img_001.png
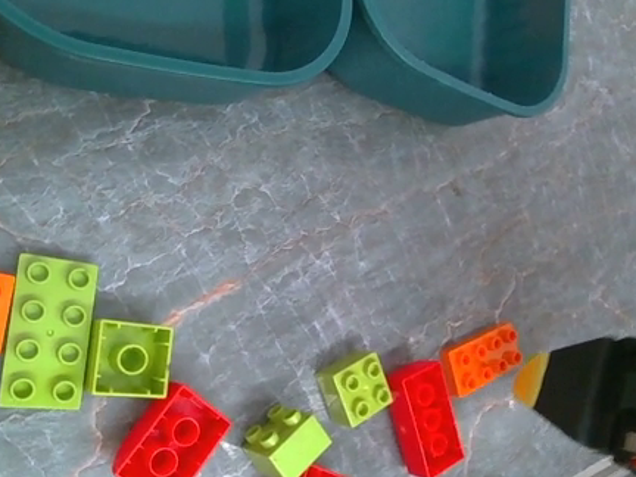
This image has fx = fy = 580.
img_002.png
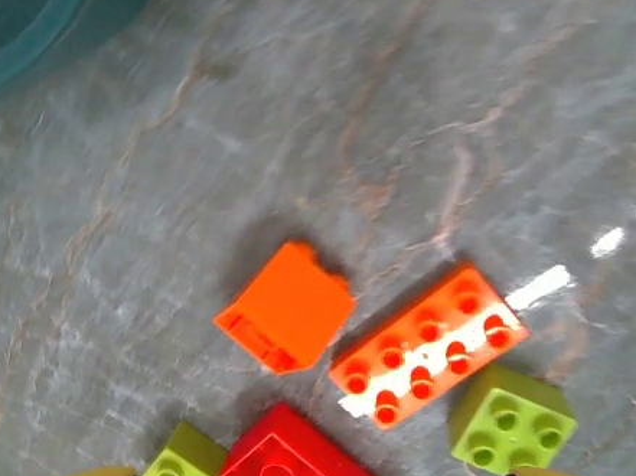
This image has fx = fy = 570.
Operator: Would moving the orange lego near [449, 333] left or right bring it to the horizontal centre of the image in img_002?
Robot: Left
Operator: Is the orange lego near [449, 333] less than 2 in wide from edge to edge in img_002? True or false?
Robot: True
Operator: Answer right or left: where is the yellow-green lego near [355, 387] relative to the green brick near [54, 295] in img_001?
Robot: Right
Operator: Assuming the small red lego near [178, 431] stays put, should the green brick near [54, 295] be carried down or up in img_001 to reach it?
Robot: Down
